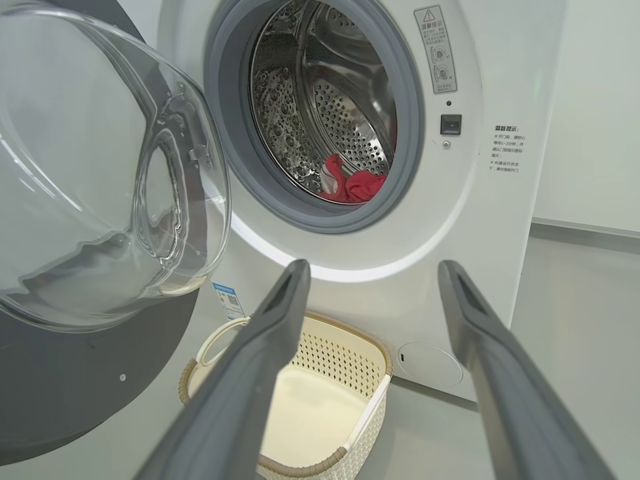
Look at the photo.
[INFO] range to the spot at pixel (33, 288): 238 mm
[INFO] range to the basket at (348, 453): 352 mm
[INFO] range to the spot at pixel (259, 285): 596 mm
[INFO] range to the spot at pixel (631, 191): 695 mm
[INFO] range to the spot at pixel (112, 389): 295 mm
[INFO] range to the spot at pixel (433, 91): 321 mm
